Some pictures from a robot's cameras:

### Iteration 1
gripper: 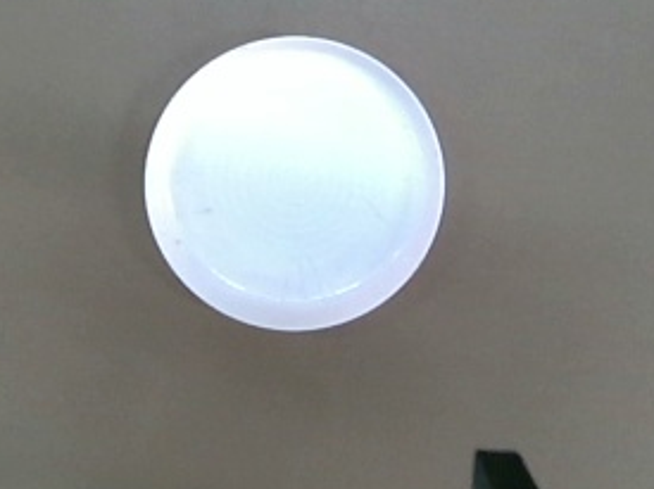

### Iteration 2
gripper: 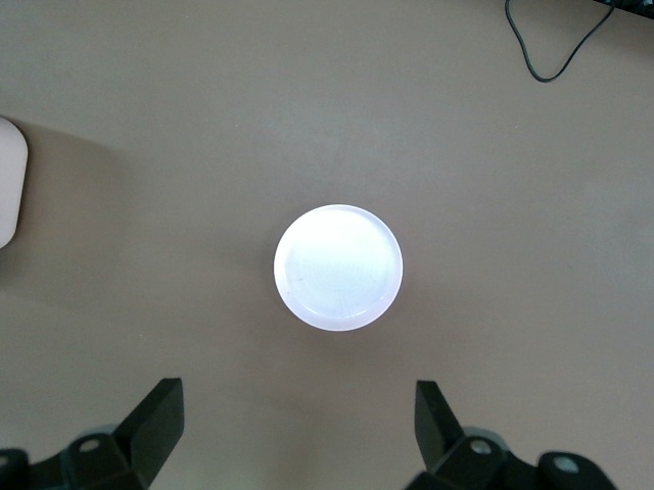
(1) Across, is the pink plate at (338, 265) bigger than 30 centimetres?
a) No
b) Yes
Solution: a
